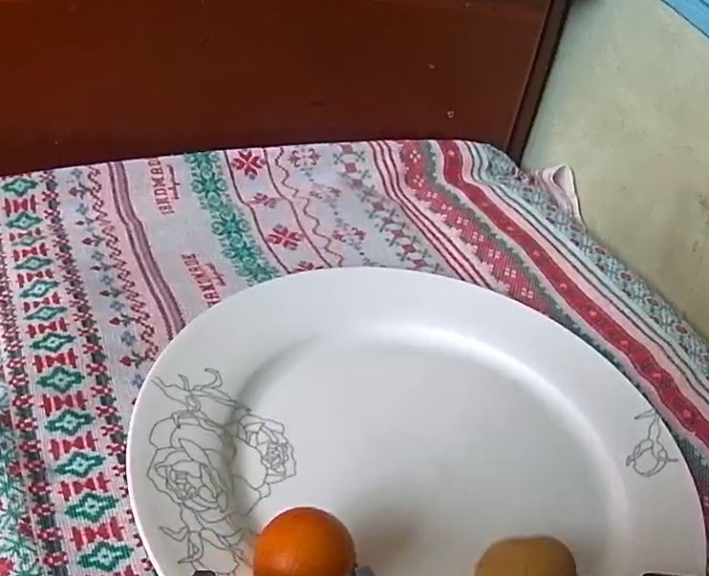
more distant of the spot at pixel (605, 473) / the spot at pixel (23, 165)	The spot at pixel (23, 165).
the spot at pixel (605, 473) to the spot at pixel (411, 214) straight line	7.1 inches.
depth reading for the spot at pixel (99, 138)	13.5 inches.
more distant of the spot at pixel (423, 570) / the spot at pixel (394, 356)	The spot at pixel (394, 356).
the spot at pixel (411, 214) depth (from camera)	15.1 inches.
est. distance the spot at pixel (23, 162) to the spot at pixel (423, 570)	10.8 inches.
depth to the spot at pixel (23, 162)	13.1 inches.
